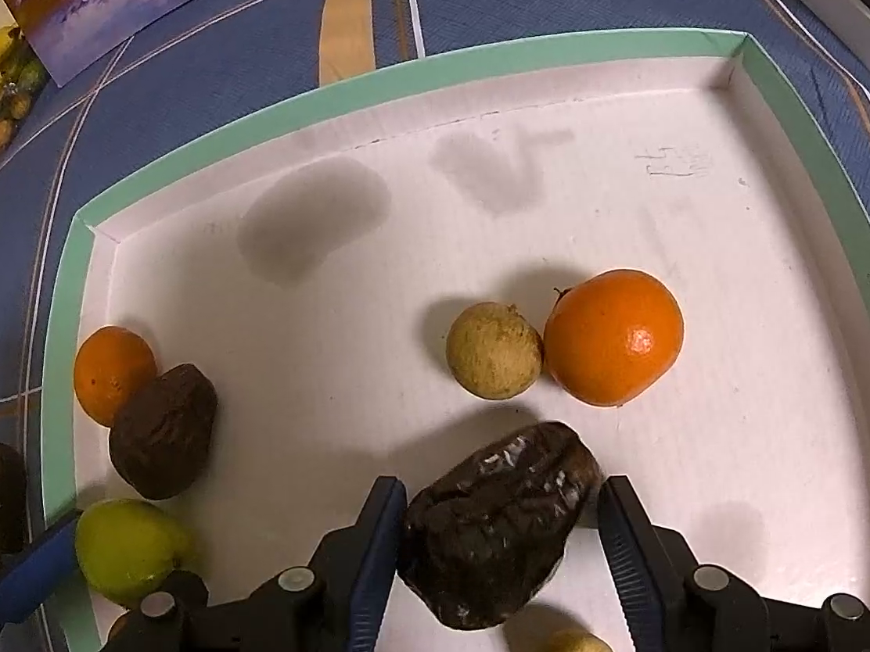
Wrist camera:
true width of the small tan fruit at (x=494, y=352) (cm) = 2.2
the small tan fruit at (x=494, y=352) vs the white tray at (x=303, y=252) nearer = small tan fruit
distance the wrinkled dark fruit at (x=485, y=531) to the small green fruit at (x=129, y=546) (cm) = 10.6
